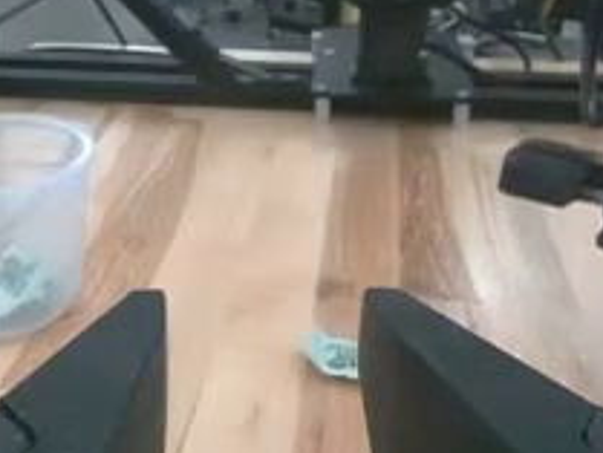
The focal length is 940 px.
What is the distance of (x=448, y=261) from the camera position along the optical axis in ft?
1.767

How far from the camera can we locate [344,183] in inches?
24.90

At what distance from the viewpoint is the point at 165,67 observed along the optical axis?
2.633 feet

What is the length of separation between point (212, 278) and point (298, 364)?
9.1 cm

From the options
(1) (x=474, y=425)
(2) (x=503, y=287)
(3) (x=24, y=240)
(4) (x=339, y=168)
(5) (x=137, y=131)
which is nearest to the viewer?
(1) (x=474, y=425)

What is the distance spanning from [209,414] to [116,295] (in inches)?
4.42

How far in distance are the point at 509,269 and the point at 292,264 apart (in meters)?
0.117

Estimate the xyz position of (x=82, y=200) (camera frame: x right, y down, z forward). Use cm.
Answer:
(-10.7, -1.2, 44.5)

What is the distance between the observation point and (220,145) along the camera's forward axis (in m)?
0.694

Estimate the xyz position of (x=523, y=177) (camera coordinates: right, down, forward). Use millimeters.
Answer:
(89, -21, 398)

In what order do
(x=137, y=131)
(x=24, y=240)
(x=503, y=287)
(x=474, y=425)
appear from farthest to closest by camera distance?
(x=137, y=131) → (x=503, y=287) → (x=24, y=240) → (x=474, y=425)

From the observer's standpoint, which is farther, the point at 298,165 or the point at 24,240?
the point at 298,165

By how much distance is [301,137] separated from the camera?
2.335 feet

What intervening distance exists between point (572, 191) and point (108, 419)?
345 millimetres

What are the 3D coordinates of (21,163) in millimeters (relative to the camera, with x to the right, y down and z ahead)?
(-145, -32, 468)

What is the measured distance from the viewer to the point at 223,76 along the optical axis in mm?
768

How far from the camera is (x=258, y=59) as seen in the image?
811mm

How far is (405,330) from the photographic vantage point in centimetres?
9.3

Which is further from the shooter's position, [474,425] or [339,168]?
[339,168]

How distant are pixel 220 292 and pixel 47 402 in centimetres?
42.3

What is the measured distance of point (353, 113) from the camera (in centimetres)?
76.0

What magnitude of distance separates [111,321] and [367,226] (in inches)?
18.99
